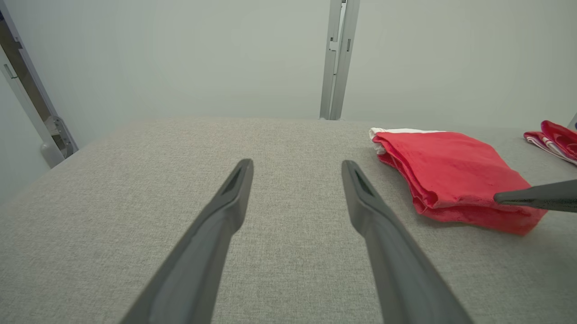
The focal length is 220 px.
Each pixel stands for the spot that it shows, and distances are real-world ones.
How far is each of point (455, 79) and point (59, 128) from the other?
4.844ft

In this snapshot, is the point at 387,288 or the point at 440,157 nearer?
the point at 387,288

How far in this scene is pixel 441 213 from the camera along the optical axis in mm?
221

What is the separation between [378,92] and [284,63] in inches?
13.25

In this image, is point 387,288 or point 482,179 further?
point 482,179

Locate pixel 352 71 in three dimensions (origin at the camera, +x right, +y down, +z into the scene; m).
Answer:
(0.214, -0.272, 0.716)

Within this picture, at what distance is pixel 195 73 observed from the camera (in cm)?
72.3

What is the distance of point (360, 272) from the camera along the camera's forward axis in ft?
0.64

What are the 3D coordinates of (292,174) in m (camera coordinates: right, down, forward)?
(0.007, 0.028, 0.301)

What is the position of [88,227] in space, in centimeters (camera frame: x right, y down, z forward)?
(-21.7, 8.0, 23.0)

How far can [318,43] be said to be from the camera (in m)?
0.68

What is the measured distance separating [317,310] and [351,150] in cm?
24.0

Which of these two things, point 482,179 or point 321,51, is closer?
point 482,179

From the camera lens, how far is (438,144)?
0.29 m

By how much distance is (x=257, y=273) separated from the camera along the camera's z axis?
0.638ft

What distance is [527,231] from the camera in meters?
0.22

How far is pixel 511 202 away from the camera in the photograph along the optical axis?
0.637ft

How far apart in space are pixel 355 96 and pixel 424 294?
77.7cm

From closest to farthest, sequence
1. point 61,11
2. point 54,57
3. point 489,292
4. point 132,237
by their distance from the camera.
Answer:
point 489,292, point 132,237, point 61,11, point 54,57

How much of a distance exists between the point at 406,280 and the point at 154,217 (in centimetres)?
25.9

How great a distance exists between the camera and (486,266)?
19.9 cm

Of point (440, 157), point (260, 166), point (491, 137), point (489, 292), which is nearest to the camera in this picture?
point (489, 292)

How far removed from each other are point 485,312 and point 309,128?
0.34 m
